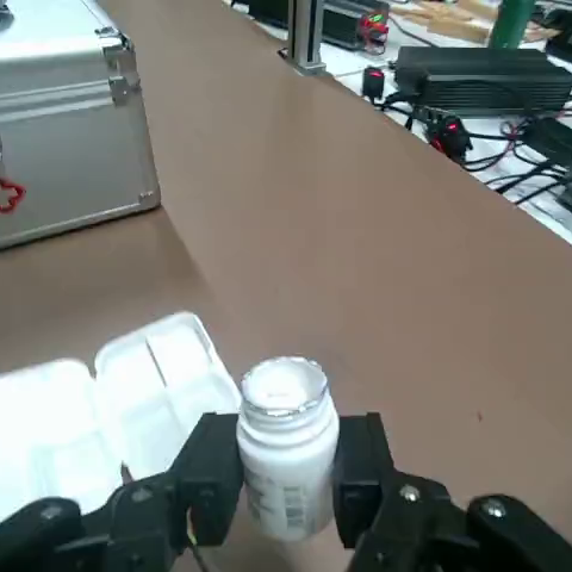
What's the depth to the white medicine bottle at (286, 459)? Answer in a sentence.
That's 4.6 in.
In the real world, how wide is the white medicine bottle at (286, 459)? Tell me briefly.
Close to 1.0 in.
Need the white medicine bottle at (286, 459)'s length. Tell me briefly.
close to 2.1 in
